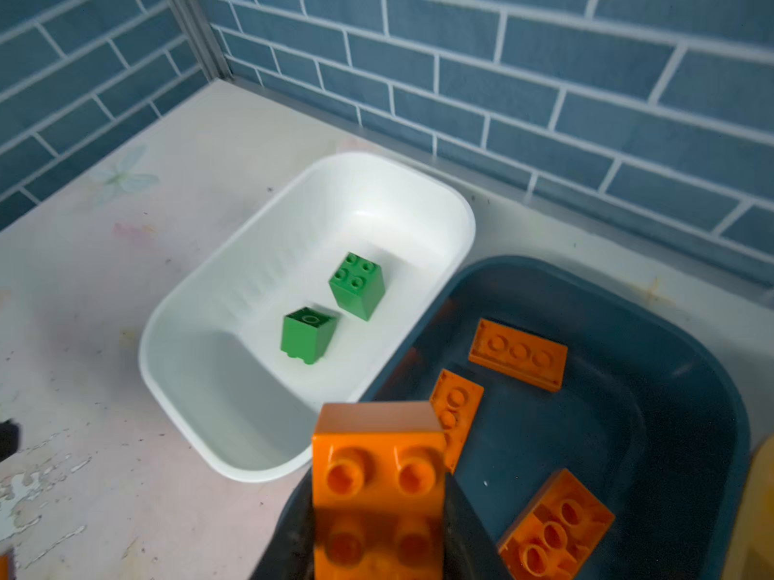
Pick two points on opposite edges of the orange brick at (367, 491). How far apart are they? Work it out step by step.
Actual size ≈ 3.1 cm
Opposite edges: (312, 491), (444, 491)
Size in pixels = 444 - 312 = 132 px
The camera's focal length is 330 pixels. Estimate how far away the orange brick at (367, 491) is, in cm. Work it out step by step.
Depth = focal length * actual size / size in pixels = 330 * 3.1 / 132 = 7.8 cm
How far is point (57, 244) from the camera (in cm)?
39.6
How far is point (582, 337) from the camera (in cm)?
23.5
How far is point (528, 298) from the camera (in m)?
0.24
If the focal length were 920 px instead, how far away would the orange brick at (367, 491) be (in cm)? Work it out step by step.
Depth = focal length * actual size / size in pixels = 920 * 3.1 / 132 = 21.6 cm
